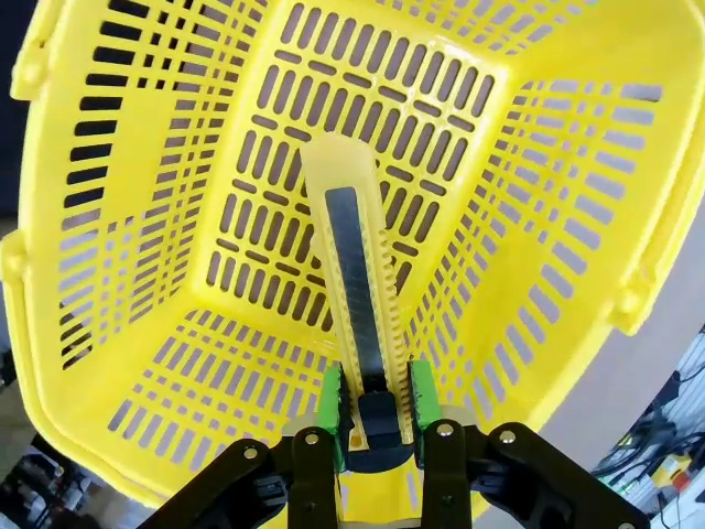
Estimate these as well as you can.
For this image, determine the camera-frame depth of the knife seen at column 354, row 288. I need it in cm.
12.1 cm
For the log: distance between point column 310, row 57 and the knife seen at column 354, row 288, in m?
0.220 m
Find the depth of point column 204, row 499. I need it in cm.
8.1 cm
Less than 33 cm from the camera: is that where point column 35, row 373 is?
yes
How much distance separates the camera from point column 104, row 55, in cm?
13.4 cm
